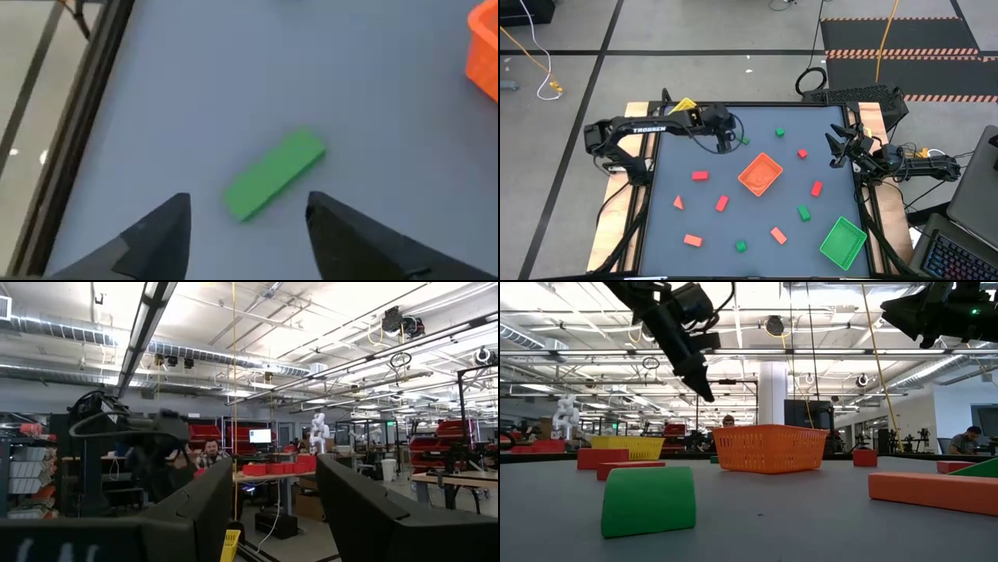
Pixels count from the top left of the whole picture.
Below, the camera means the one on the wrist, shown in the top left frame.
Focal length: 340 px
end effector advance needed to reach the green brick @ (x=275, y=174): 0.109 meters.
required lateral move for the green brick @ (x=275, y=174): Right.
